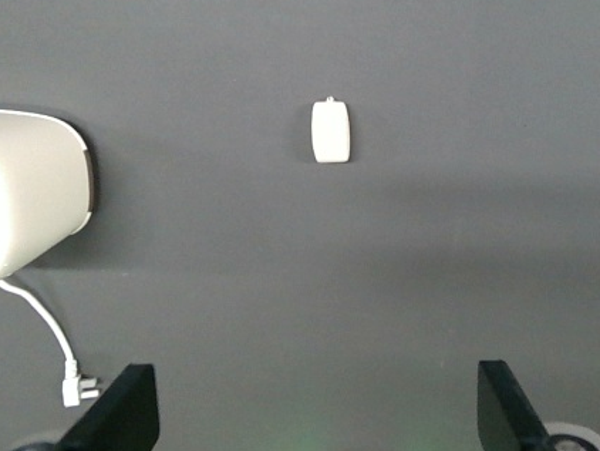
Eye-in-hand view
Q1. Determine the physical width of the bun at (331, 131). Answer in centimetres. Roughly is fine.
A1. 4 centimetres

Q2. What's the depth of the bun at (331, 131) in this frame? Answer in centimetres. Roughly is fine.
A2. 56 centimetres

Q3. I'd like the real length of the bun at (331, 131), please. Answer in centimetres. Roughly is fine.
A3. 7 centimetres

